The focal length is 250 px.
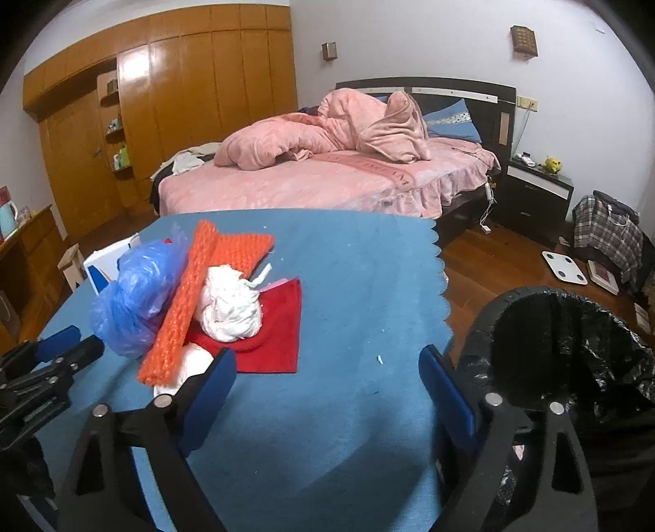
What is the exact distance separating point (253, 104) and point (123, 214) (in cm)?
226.2

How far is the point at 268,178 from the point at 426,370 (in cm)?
84.1

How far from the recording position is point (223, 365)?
9.6 cm

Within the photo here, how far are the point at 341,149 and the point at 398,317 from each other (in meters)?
1.139

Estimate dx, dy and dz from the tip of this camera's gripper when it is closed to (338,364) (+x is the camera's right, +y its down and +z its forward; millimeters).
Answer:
(7, 29, 57)

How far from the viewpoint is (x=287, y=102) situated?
9.387 feet

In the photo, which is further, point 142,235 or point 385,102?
point 385,102

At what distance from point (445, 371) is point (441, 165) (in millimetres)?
1140

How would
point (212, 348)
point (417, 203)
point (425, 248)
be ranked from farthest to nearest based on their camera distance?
point (417, 203) > point (425, 248) > point (212, 348)

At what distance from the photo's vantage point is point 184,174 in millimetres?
1151

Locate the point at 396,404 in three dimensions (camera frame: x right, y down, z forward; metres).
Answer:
(0.048, 0.087, 0.155)

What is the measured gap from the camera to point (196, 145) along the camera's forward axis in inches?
95.08

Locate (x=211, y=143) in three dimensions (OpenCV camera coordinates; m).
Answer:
(-0.882, -1.032, 1.568)

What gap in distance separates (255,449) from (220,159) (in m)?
1.303

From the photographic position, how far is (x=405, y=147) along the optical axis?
89.8 cm

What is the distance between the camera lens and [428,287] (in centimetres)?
25.5

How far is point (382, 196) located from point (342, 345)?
0.655 m

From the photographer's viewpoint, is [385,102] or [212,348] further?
[385,102]

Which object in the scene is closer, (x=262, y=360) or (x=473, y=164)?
(x=262, y=360)

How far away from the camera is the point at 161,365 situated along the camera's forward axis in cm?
12.5

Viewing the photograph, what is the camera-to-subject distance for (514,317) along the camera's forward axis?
0.662 ft

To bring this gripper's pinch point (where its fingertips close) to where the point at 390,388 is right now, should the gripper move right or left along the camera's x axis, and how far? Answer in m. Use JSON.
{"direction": "right", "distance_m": 0.044}

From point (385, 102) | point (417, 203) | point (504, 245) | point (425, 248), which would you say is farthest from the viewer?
point (385, 102)

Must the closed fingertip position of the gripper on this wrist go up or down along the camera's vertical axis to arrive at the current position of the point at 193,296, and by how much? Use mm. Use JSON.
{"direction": "up", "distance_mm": 25}

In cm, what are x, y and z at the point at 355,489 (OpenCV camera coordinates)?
(1.6, 12.5, 11.0)

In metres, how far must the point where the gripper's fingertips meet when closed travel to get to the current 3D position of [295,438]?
0.073

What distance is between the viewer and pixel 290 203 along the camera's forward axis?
2.023ft
